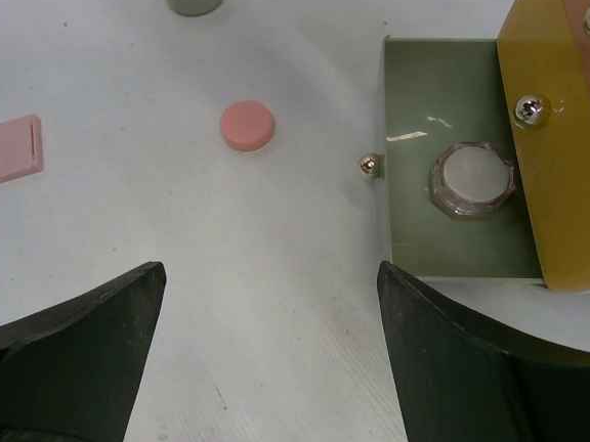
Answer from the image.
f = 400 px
**Need the farther of pixel (x=57, y=71) and pixel (x=340, y=177) from the camera. Answer in a sentence.**
Depth comparison of pixel (x=57, y=71) and pixel (x=340, y=177): the farther is pixel (x=57, y=71).

**Need the farther of pixel (x=83, y=121) and pixel (x=521, y=309) from the camera. Answer in a sentence.**
Depth comparison of pixel (x=83, y=121) and pixel (x=521, y=309): the farther is pixel (x=83, y=121).

**Need the farther of pixel (x=340, y=298) and pixel (x=372, y=108) from the camera. Answer in a sentence.**
Depth comparison of pixel (x=340, y=298) and pixel (x=372, y=108): the farther is pixel (x=372, y=108).

**What's the depth of pixel (x=395, y=212) in this frame? Answer in a sentence.**
From the viewpoint of this photo, pixel (x=395, y=212) is 38.8 cm away.

**Based on this photo, what's the distance between pixel (x=340, y=177) and pixel (x=372, y=108)? Answer in a sentence.**
The distance of pixel (x=340, y=177) from pixel (x=372, y=108) is about 9.1 cm.

